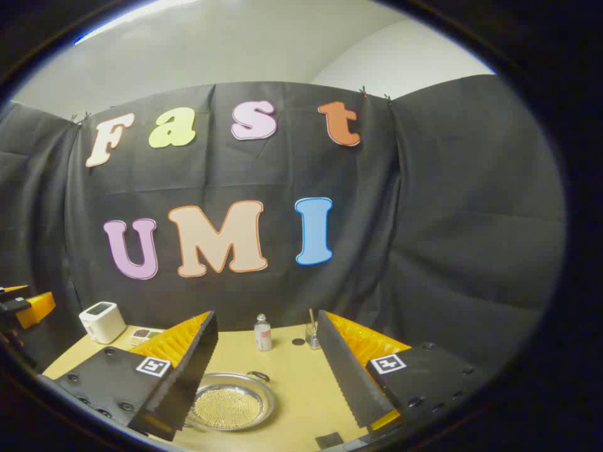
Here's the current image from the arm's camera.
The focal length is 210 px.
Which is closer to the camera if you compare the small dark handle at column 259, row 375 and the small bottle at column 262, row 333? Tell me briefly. The small dark handle is closer.
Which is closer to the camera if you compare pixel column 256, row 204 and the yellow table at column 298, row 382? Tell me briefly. The yellow table at column 298, row 382 is closer.
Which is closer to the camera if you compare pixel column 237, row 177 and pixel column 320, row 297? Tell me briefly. Pixel column 237, row 177 is closer.
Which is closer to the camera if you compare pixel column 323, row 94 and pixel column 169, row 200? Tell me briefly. Pixel column 169, row 200 is closer.
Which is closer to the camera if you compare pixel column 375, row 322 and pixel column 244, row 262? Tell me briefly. Pixel column 244, row 262 is closer.
